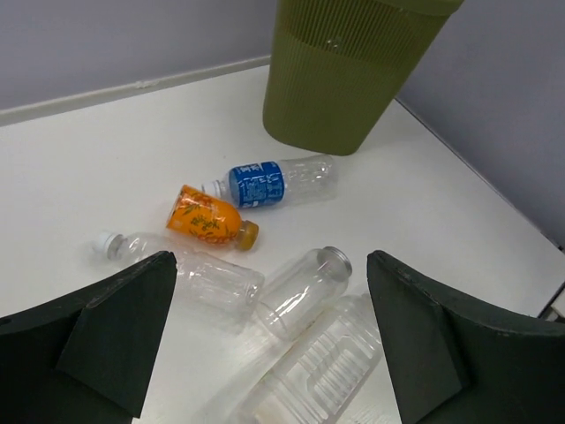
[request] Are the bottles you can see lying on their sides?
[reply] Yes, the bottles are lying on their sides.
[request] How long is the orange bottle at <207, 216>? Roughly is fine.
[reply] 117 millimetres
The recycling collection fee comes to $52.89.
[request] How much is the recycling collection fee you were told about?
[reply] The recycling collection fee is $52.89.
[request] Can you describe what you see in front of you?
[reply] Several plastic bottles, most of them clear, are lying on a white surface near an olive-green container, with two dark gripper fingers in the foreground.
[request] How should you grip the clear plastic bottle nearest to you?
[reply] Gently around its middle, without crushing it.
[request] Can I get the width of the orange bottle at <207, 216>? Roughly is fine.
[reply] 58 millimetres
